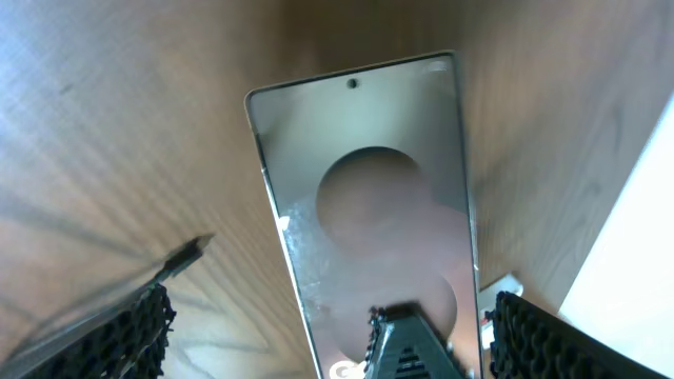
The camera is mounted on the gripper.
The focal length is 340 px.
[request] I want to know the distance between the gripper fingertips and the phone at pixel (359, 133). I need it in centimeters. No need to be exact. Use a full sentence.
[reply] Distance from the claw tips to the phone at pixel (359, 133) is estimated at 6 centimeters.
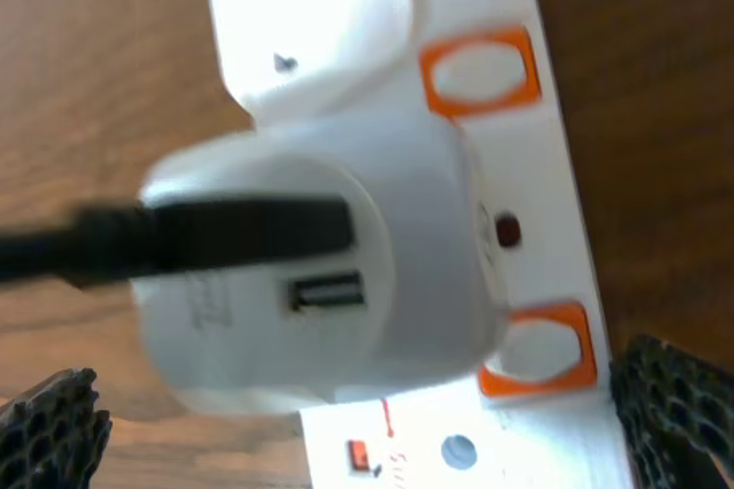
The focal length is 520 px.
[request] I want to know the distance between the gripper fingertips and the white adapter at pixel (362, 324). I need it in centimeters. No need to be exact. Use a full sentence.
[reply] Distance from the claw tips to the white adapter at pixel (362, 324) is estimated at 3 centimeters.
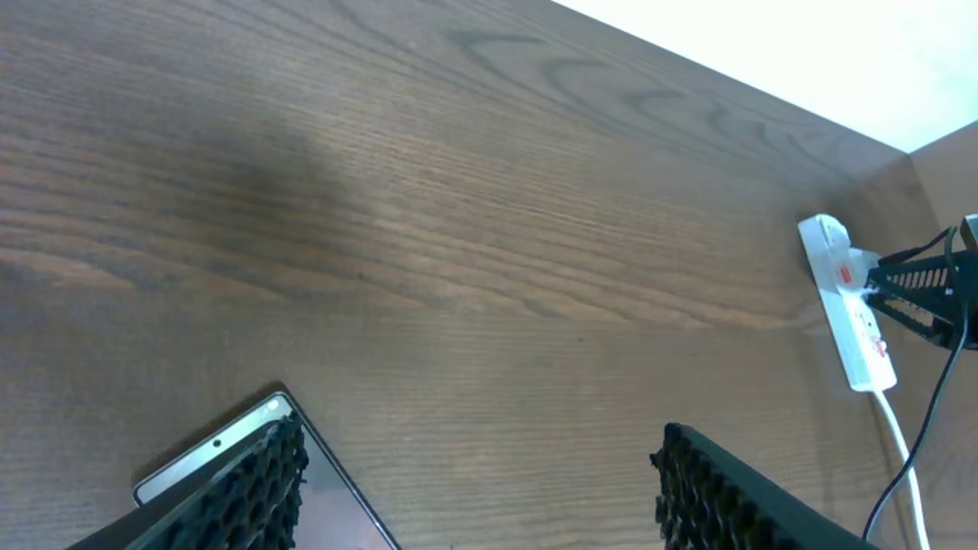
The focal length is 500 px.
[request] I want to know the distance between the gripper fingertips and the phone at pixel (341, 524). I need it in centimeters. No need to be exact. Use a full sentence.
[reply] Distance from the claw tips to the phone at pixel (341, 524) is estimated at 21 centimeters.
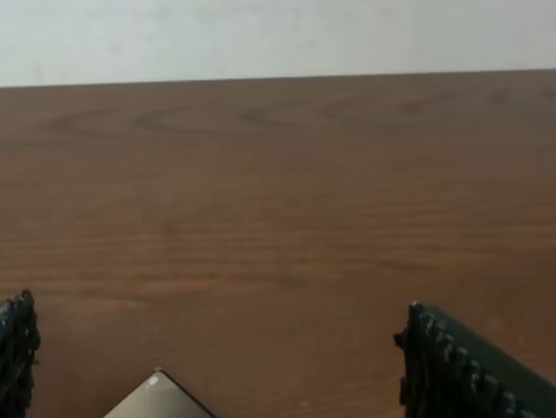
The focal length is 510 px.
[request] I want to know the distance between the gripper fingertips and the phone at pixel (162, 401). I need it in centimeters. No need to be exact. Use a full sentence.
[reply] Distance from the claw tips to the phone at pixel (162, 401) is estimated at 19 centimeters.
